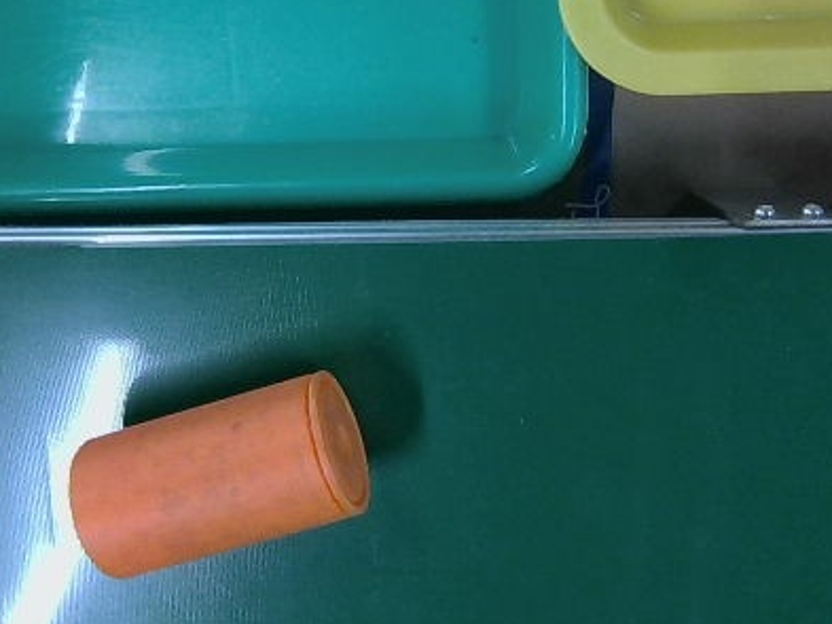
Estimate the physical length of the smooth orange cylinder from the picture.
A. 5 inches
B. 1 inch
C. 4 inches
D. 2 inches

C.

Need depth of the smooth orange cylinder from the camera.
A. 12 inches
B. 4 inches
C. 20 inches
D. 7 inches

A.

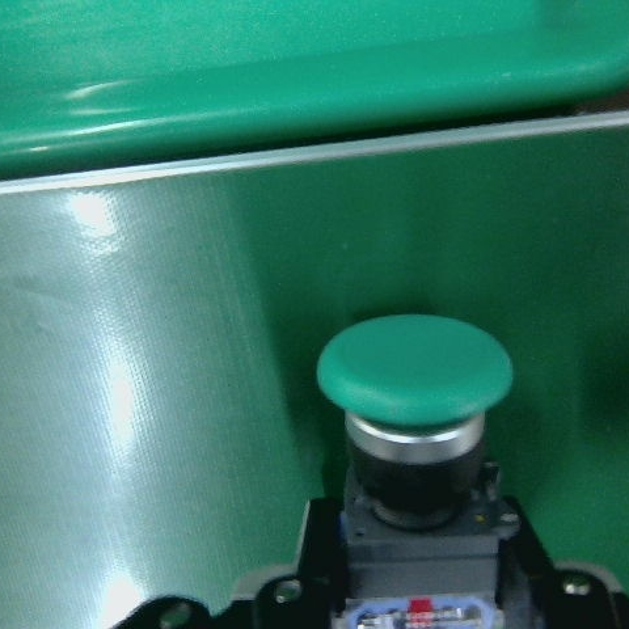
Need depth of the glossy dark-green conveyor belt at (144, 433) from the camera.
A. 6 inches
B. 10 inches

A.

